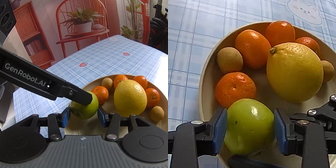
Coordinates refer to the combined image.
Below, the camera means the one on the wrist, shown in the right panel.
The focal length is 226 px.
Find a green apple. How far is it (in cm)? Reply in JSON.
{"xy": [250, 126], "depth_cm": 14.2}
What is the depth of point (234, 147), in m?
0.144
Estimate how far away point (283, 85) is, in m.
0.208
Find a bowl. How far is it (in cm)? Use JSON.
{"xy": [205, 84], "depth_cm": 19.9}
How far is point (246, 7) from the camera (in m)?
0.303
